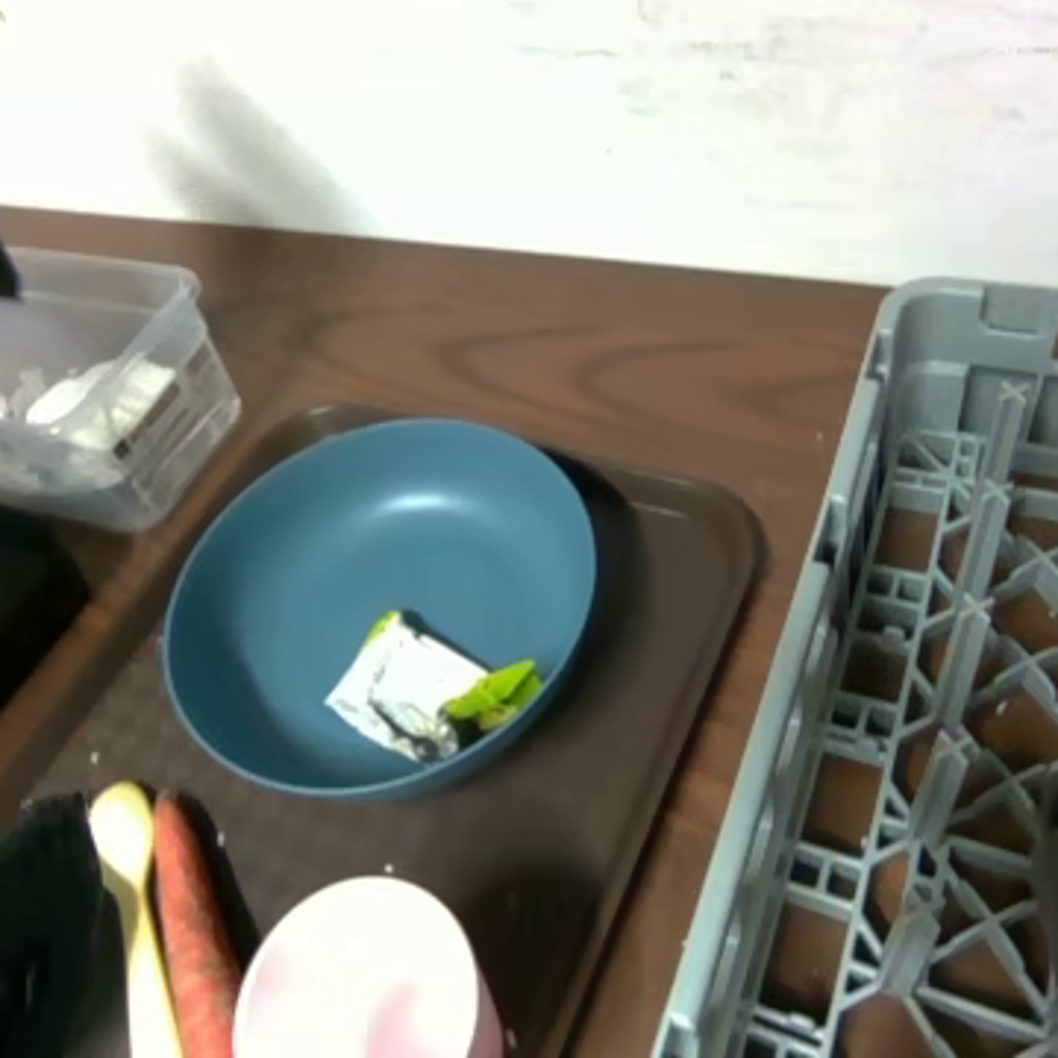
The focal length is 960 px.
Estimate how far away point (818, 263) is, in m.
0.574
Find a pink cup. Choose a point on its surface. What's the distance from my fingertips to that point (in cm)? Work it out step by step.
Where the fingertips would meet: pixel (544, 874), depth ≈ 9.5 cm
Pink cup: pixel (362, 985), depth ≈ 29.0 cm
Forward = object depth − fingertip depth = 29.0 − 9.5 = 19.5 cm
Right of the fingertips ≈ -5.6 cm
Down from the fingertips ≈ 10.6 cm
Total distance = √(forward² + right² + down²) = √(19.5² + (-5.6)² + 10.6²) = 22.9 cm
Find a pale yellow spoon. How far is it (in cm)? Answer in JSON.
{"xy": [121, 809], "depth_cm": 43.0}
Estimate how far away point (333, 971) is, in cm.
29.4
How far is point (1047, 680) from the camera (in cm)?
38.0
